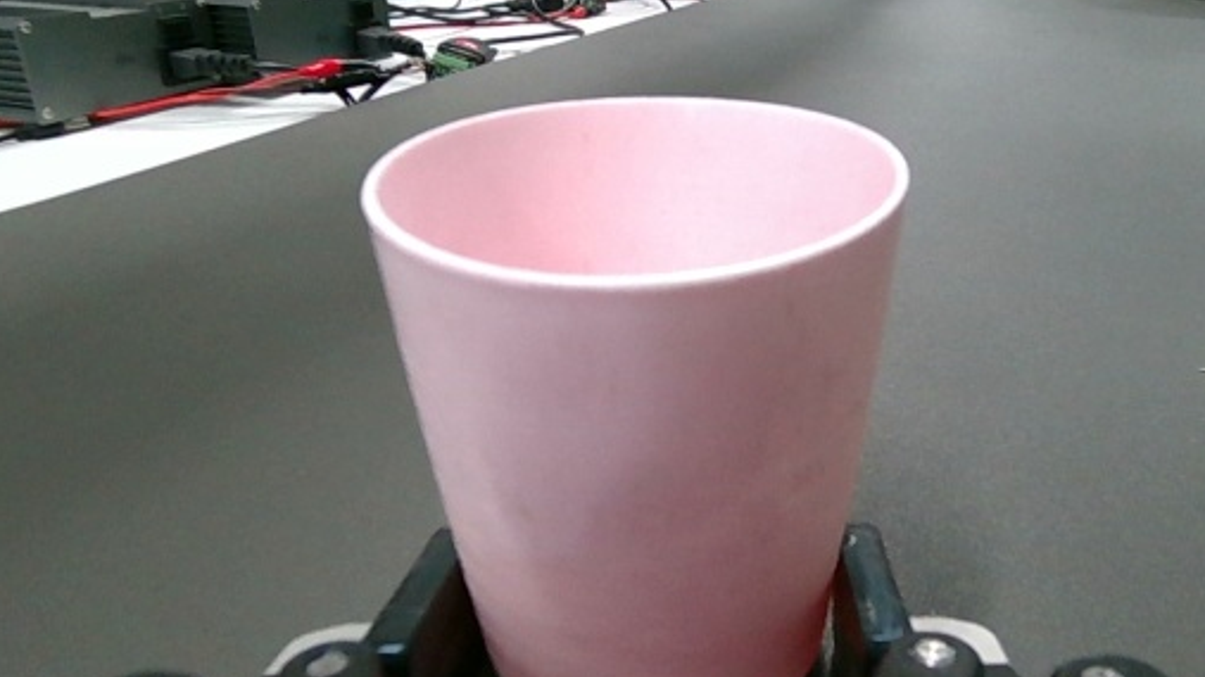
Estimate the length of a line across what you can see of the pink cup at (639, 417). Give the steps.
Real span: about 5.8 cm
Edges: (410, 380), (858, 454)
Span in pixels = sqrt((858 - 410)^2 + (454 - 380)^2) = 454 px
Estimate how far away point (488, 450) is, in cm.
10.7
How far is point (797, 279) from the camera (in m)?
0.098
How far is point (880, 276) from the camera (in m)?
0.110
